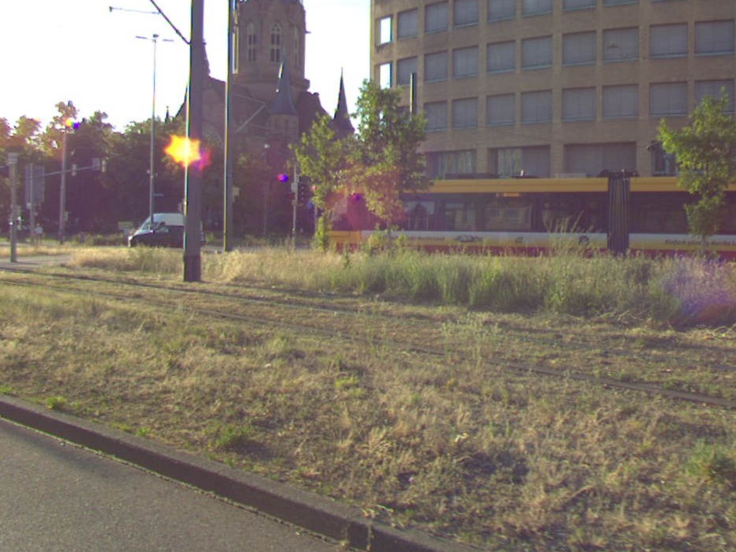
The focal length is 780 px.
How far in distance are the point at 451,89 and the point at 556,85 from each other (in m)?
8.10

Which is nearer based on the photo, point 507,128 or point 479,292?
point 479,292

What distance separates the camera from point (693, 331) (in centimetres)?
952

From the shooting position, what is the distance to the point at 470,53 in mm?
52995

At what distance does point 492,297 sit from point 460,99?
43071 mm

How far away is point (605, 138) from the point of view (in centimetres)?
4766

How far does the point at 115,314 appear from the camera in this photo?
1160 centimetres

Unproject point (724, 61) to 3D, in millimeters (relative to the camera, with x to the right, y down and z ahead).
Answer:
(21287, -12342, 44355)

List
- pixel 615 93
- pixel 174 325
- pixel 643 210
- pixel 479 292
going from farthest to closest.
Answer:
pixel 615 93, pixel 643 210, pixel 479 292, pixel 174 325

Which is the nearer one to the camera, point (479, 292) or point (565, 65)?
point (479, 292)

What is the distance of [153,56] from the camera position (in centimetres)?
5601

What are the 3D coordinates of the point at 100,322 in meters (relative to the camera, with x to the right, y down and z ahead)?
(-3.56, 0.58, 10.92)

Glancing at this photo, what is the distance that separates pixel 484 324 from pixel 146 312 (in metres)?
5.05

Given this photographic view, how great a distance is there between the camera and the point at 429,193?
18.5 metres

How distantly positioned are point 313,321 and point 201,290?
5.82 metres

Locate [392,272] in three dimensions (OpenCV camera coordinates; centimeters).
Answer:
(48, -6, 1436)

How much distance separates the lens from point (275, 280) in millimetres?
17131

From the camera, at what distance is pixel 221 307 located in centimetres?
1267

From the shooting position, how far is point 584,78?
1893 inches

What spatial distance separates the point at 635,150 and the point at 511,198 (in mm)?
20157

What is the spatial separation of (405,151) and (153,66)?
139ft

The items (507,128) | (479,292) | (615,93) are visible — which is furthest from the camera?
(507,128)

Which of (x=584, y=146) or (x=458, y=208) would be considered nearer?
(x=458, y=208)
